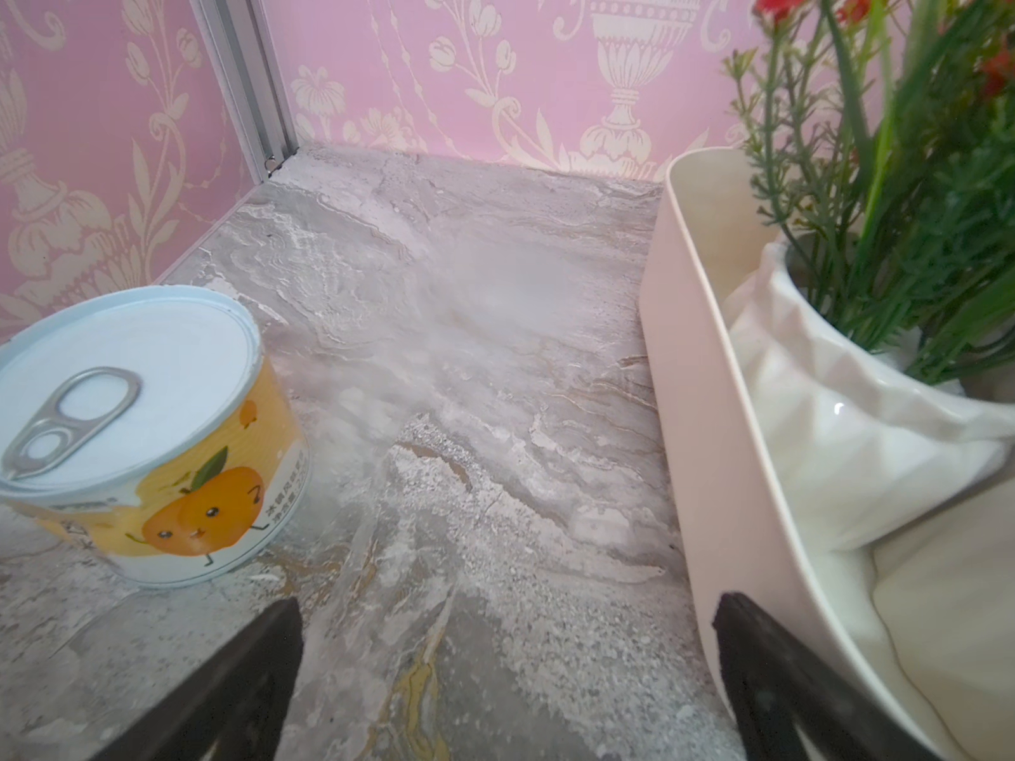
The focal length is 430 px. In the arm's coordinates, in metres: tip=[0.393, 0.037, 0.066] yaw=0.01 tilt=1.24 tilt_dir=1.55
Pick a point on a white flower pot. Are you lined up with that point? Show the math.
White flower pot: pixel (877, 445)
Spot straight below the gripper: (497, 674)
Gap right in the image: about 0.100 m
Gap up in the image: about 0.038 m
Image right, in the arm's axes = (cos(yaw), sin(yaw)) = (cos(0.01), sin(0.01)) = (1.000, 0.010)
Image up, in the arm's axes = (-sin(yaw), cos(yaw)) = (-0.010, 1.000)
Move = gap right * image right + gap up * image up = 0.100 * (1.000, 0.010) + 0.038 * (-0.010, 1.000) = (0.100, 0.039) m
Target = tip + move = (0.393, 0.037) + (0.100, 0.039) = (0.493, 0.076) m
Length of the move = sqrt(0.100^2 + 0.039^2) = 0.107 m
Lined up (within 0.02 m)? 0.107 >= 0.02, so no
